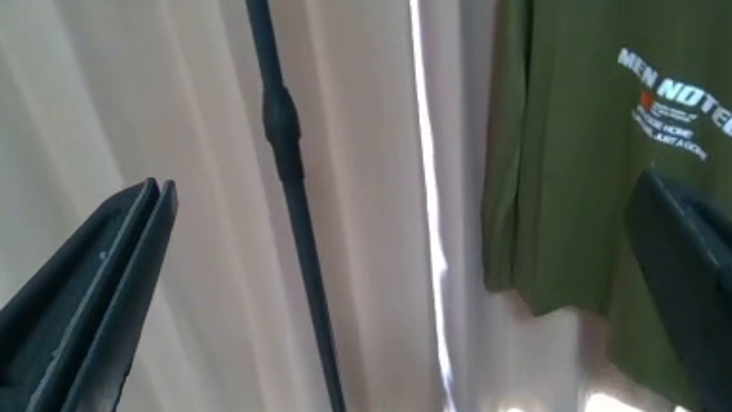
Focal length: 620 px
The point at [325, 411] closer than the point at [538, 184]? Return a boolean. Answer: false
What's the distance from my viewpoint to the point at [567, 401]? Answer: 113.1 cm
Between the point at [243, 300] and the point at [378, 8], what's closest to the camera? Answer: the point at [378, 8]
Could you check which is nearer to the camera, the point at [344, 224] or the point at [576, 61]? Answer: the point at [576, 61]
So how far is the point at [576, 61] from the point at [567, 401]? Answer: 70.9 cm
